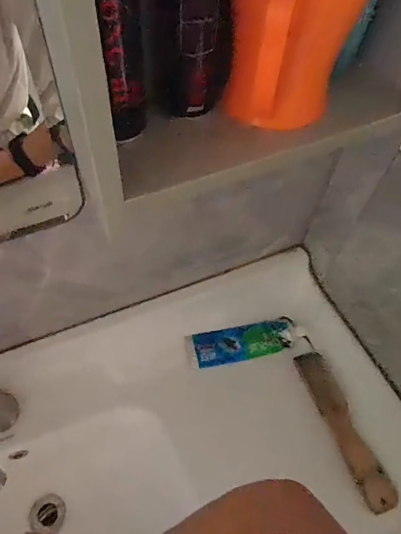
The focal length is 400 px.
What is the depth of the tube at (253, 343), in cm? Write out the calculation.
Opposite edges: (192, 354), (303, 333)
Actual span ≈ 18.7 cm
Span in the image = √((303 - 192)² + (354 - 333)²) = 113 px
Distance from the camera = focal length × actual span / span in the image = 400 × 18.7 / 113 = 66.2 cm
